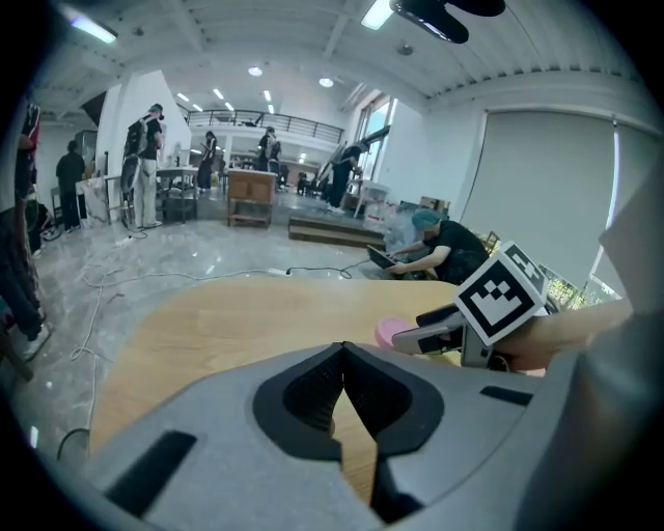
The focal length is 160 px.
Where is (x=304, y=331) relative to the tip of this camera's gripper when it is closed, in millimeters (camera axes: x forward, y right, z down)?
(124, -61, 50)

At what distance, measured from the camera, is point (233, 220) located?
193.8 cm

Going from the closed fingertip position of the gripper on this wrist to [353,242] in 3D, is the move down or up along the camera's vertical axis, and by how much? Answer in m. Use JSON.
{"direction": "up", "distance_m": 0.381}

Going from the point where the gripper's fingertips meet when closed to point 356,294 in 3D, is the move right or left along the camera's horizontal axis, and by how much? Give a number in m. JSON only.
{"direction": "right", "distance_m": 0.034}

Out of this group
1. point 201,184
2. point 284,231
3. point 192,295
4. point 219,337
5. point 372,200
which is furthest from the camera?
point 201,184

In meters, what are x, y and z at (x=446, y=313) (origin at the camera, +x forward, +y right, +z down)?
(0.210, 0.168, 0.074)

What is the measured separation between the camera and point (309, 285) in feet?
1.134

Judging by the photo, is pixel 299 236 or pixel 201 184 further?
pixel 201 184

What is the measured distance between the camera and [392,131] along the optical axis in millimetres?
2898

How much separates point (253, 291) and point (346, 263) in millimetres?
1360

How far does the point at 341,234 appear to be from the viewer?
7.292 feet

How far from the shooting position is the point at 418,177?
2.317 m

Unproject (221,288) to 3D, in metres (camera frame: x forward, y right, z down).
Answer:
(0.262, -0.225, 0.045)

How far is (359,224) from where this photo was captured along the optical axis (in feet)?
8.614

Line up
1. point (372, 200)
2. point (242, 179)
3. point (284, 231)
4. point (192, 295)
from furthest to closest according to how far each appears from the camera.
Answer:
point (372, 200) → point (284, 231) → point (242, 179) → point (192, 295)

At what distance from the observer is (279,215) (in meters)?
2.283

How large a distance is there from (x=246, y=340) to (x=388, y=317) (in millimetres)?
246

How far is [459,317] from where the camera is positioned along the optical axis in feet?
0.504

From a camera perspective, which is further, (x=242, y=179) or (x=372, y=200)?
(x=372, y=200)

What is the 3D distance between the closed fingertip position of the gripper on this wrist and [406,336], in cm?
12.4

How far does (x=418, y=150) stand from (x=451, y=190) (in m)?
1.126

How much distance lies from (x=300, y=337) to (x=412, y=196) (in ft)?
9.657

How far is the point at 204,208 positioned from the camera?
1.888 metres

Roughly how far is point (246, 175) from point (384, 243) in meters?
2.137

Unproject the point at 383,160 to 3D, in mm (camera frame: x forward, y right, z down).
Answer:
(3276, 1077, -2529)

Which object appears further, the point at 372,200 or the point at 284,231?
the point at 372,200

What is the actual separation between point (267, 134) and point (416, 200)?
10.485 ft
